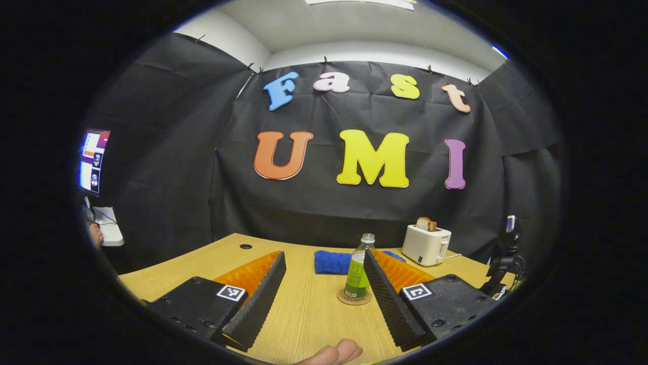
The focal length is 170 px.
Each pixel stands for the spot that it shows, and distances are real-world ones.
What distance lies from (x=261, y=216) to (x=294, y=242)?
0.665 ft

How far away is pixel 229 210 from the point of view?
0.723 meters

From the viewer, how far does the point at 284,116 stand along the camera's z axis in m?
0.769

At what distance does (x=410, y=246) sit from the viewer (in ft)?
1.739

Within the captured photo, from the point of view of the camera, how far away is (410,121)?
687 mm

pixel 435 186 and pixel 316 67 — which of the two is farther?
pixel 316 67

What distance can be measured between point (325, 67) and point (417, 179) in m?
0.946

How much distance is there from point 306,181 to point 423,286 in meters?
0.656

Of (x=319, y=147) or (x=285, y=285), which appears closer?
(x=285, y=285)

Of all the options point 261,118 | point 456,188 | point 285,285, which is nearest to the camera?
point 285,285

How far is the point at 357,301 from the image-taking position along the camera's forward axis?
255mm

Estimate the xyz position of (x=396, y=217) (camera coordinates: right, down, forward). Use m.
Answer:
(0.317, 0.158, 0.638)

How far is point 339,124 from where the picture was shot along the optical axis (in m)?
0.716

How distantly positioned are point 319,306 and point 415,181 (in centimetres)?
66.1

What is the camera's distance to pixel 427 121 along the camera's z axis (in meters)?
0.672

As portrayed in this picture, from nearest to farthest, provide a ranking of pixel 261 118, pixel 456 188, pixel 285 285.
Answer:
pixel 285 285, pixel 456 188, pixel 261 118

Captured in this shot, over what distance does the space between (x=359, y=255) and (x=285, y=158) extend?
59.4 centimetres

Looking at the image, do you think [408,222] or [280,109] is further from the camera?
[280,109]

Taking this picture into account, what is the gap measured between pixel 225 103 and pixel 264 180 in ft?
1.999

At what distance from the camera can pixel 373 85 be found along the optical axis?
28.79 inches

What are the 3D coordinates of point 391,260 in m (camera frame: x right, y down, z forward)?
(0.058, 0.073, 0.116)

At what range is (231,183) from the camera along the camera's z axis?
72.1cm

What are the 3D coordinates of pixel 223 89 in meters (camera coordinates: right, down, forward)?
(-0.608, -0.658, 0.676)
